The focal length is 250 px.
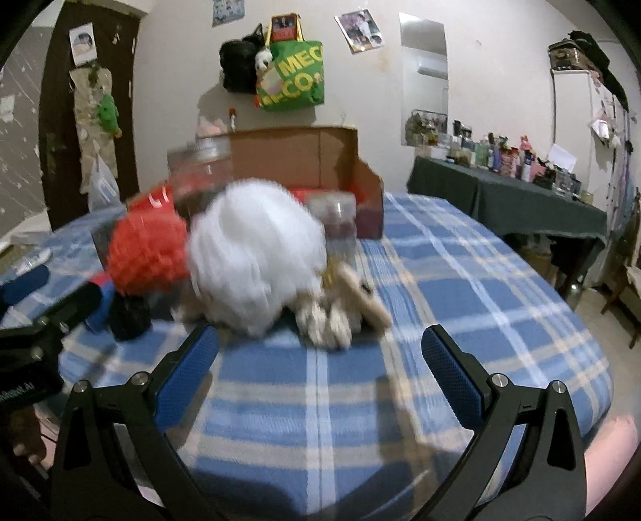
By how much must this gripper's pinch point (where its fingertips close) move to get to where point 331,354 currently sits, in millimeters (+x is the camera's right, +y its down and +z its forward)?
(7, 26, 18)

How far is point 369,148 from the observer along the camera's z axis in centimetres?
128.6

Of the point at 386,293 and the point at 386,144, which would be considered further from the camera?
the point at 386,144

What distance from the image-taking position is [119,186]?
3.886 ft

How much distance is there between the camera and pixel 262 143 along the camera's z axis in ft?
1.568

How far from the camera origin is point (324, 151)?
48.4 centimetres

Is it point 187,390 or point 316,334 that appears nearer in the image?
point 187,390

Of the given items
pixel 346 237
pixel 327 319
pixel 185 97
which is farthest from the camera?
pixel 185 97

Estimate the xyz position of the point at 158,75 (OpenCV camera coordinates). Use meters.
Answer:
(-1.048, -1.179, 1.033)

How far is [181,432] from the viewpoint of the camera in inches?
3.58

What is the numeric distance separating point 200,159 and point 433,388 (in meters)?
0.217

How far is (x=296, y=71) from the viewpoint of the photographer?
930 millimetres

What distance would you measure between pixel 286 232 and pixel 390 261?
155mm

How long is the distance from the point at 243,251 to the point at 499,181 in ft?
3.257

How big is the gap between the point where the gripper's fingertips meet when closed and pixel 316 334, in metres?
0.021

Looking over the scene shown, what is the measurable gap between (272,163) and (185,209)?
1.188 feet

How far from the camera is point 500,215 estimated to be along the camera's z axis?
725 mm

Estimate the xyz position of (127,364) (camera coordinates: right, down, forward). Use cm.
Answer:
(-13.4, 7.7, 12.3)

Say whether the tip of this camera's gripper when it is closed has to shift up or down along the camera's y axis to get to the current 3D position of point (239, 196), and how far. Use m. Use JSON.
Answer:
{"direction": "up", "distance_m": 0.067}

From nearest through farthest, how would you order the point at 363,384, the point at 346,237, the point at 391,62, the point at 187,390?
1. the point at 187,390
2. the point at 363,384
3. the point at 346,237
4. the point at 391,62

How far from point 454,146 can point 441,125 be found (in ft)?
0.633

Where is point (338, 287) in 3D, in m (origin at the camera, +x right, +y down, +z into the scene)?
(0.012, 0.019, 0.152)

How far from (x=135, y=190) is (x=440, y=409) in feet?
6.326

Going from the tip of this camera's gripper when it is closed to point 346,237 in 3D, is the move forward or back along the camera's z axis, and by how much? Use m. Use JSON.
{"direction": "forward", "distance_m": 0.061}

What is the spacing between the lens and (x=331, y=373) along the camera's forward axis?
13.4 cm

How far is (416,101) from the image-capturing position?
44.60 inches

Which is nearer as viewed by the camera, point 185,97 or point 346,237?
point 346,237
